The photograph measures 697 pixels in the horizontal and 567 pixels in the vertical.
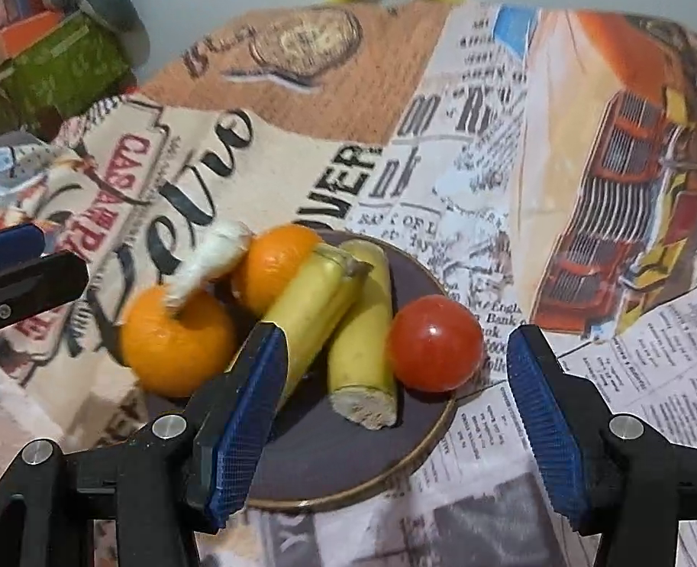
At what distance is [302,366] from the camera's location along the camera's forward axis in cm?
23.9

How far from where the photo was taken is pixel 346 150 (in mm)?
409

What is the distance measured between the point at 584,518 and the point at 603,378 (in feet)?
0.64

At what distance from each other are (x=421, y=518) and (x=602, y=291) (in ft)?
0.57

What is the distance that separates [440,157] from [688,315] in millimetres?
225

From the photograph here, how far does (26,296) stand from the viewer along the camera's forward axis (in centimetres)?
13.2

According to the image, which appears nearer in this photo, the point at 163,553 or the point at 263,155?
the point at 163,553

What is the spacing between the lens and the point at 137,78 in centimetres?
156.0

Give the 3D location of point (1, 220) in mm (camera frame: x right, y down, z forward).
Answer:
(-344, -47, 371)

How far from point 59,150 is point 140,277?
52.3cm

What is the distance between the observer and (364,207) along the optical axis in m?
0.37

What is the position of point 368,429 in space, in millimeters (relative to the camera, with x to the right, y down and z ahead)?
(9, 79, 245)

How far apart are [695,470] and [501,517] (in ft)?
0.54

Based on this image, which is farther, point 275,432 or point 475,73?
point 475,73

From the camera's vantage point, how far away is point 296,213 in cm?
37.6

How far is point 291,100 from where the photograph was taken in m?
0.46

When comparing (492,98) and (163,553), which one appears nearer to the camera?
(163,553)

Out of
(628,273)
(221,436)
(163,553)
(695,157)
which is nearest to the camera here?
(163,553)

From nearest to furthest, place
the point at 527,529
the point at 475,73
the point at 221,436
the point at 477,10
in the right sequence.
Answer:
the point at 221,436, the point at 527,529, the point at 475,73, the point at 477,10

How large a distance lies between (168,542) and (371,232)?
0.988ft

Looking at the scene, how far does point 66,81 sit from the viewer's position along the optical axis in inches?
48.34

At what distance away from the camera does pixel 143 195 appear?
42.6 centimetres

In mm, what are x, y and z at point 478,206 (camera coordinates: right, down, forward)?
(93, -54, 327)
